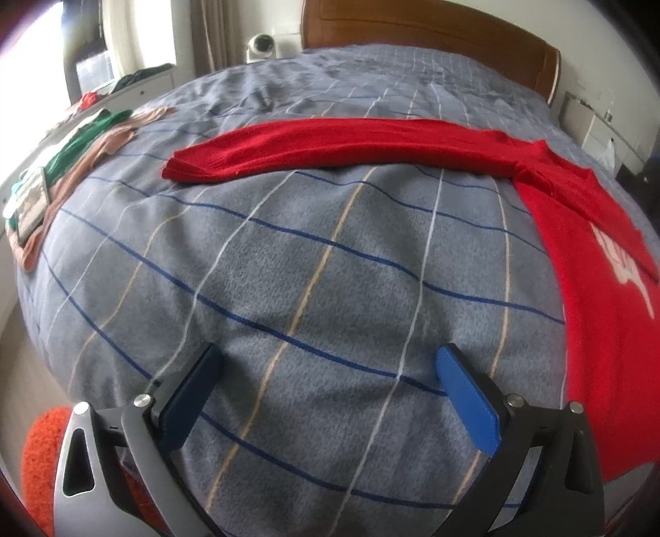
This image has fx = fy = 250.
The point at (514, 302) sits 10.0 cm from the camera.
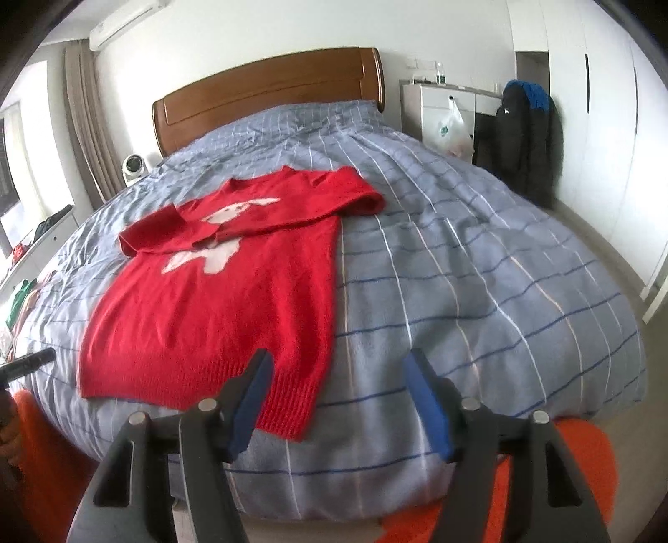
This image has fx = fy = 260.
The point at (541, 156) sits 113.3 cm from the camera.
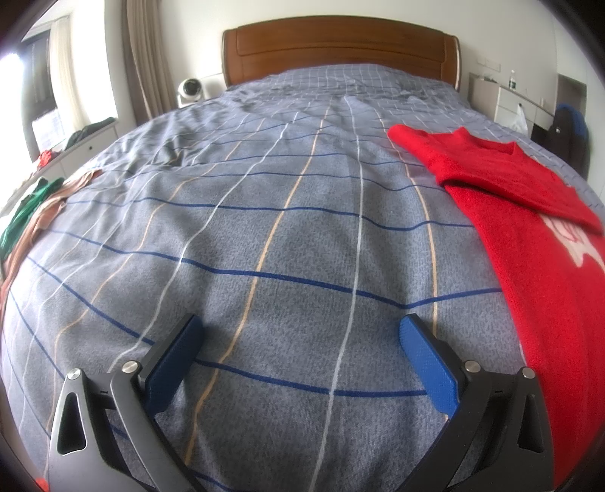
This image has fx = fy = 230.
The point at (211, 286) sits 10.0 cm from the camera.
